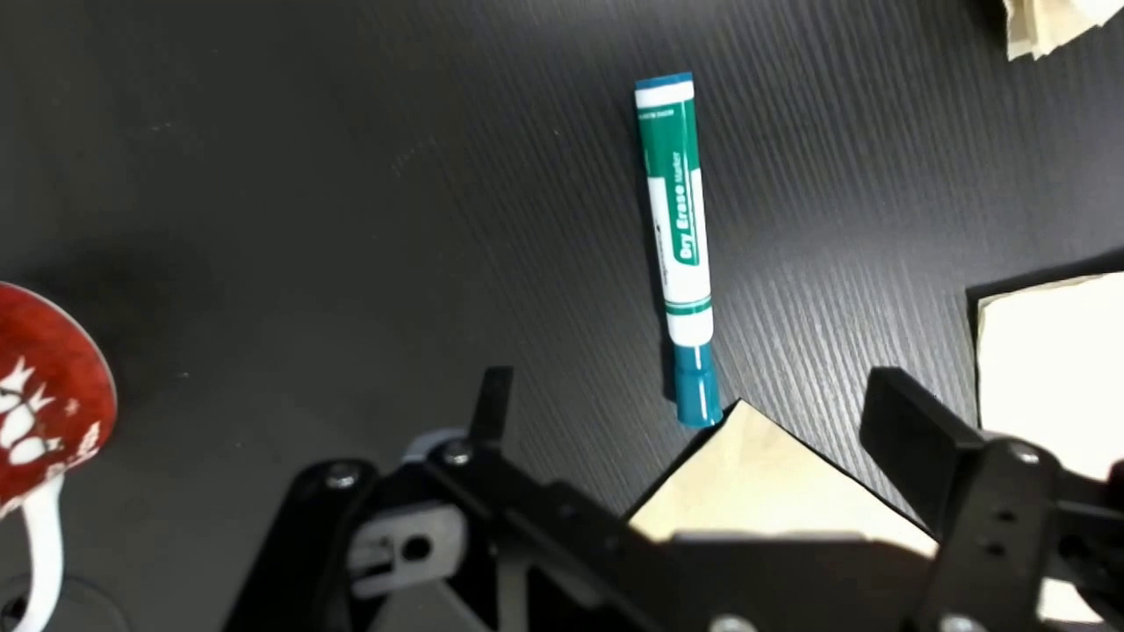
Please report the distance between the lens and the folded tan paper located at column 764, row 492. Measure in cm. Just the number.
28.4
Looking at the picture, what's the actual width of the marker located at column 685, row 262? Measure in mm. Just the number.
18
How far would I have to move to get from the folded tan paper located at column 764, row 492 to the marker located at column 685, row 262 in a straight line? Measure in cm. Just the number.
11.8
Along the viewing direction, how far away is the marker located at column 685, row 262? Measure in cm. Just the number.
23.4
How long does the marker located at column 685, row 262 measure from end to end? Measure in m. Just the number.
0.135
